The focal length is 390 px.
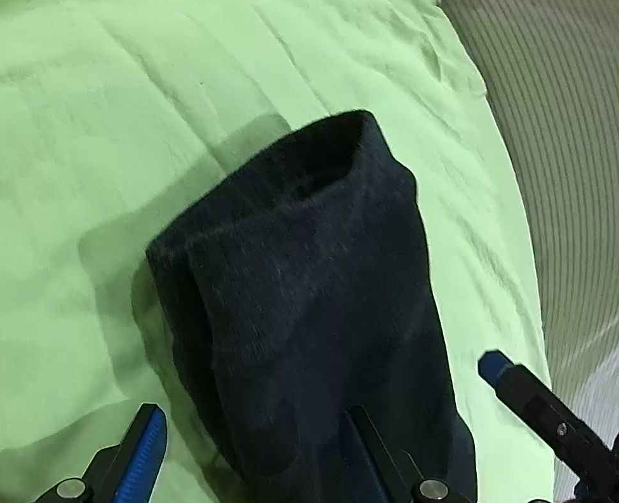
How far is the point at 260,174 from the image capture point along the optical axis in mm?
141

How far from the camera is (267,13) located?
0.574 feet

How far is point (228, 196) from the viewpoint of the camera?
0.434 feet

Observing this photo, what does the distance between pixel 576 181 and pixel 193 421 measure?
483 millimetres

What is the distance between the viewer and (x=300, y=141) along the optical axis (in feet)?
0.495

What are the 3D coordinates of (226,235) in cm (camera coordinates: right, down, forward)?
(-2.2, -0.4, 10.3)

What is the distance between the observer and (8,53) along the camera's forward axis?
88 millimetres

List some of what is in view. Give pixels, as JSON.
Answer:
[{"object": "striped white cushion", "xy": [610, 140]}]

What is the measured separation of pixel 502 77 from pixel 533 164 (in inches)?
4.36

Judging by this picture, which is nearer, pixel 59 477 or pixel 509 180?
pixel 59 477

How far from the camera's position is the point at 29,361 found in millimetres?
88

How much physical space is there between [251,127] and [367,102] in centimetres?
10.5

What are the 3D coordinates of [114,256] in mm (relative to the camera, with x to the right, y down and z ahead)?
(-61, 0, 113)

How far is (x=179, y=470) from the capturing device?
0.118m

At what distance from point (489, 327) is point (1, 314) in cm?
39.5

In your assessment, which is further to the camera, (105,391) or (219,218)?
(219,218)

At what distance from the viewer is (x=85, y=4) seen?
107 millimetres

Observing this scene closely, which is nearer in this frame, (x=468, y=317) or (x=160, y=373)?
(x=160, y=373)
